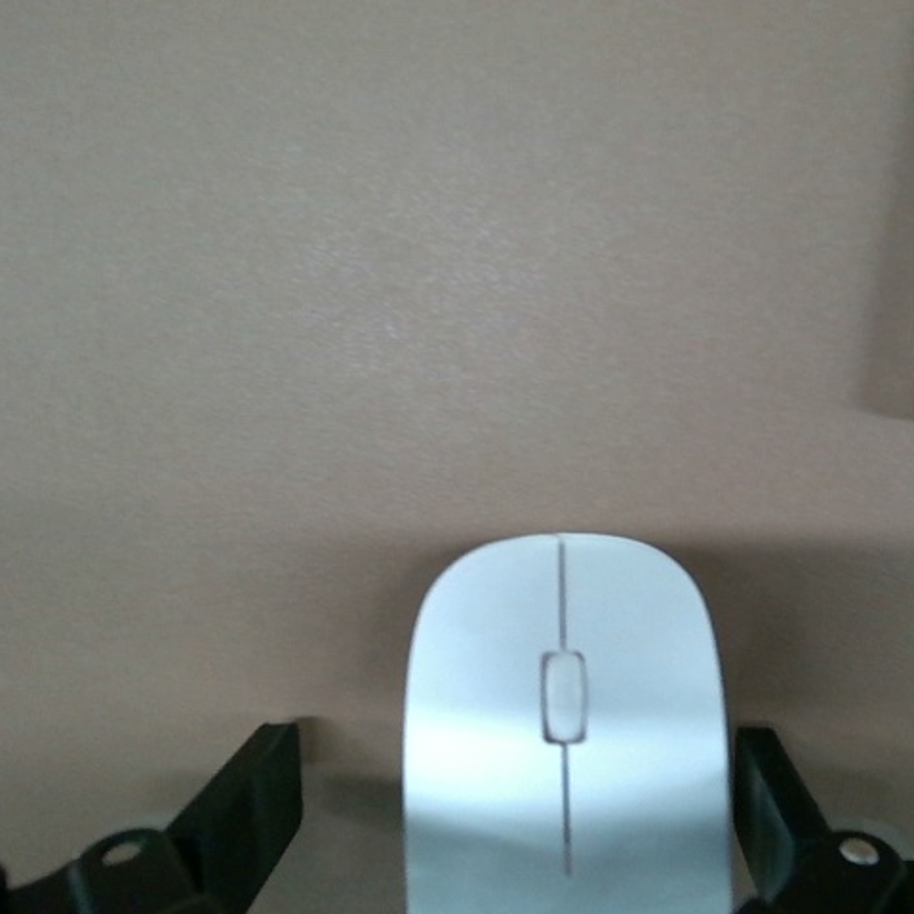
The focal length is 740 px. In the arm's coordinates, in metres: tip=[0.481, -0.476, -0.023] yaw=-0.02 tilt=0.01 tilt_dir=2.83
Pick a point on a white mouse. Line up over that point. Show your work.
White mouse: at (564, 734)
Where the gripper would land: (519, 744)
Gap right in the image ≈ 0.011 m
Gap up in the image ≈ 0.020 m
Image right, in the arm's axes = (cos(yaw), sin(yaw)) = (cos(-0.02), sin(-0.02)) = (1.000, -0.020)
Image up, in the arm's axes = (-sin(yaw), cos(yaw)) = (0.020, 1.000)
Move = gap right · image right + gap up · image up = 0.011 · (1.000, -0.020) + 0.020 · (0.020, 1.000) = (0.011, 0.020) m
Target = tip + move = (0.481, -0.476) + (0.011, 0.020) = (0.492, -0.456) m
Distance to move = √(0.011² + 0.020²) = 0.023 m
Lined up before the move (within 0.02 m)? 0.023 ≥ 0.02, so no
